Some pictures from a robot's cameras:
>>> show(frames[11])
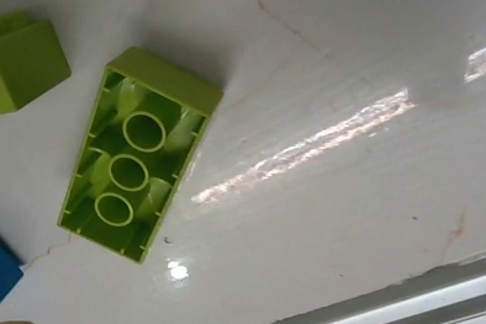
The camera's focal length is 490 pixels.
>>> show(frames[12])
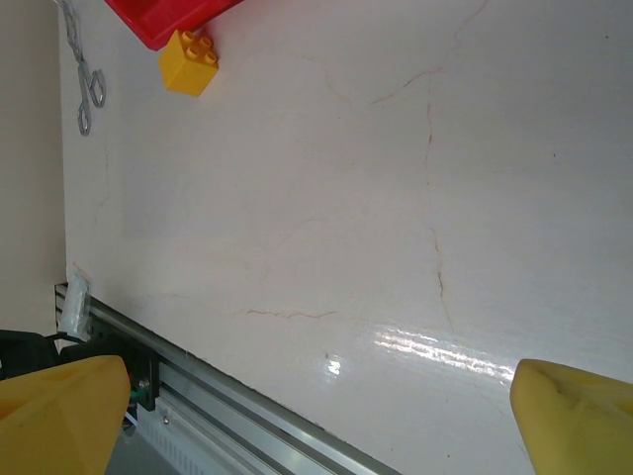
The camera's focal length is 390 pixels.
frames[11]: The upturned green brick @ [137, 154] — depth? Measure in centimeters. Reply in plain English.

Around 14.9 centimeters.

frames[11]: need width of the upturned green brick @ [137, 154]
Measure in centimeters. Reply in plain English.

My estimate is 3.1 centimeters.

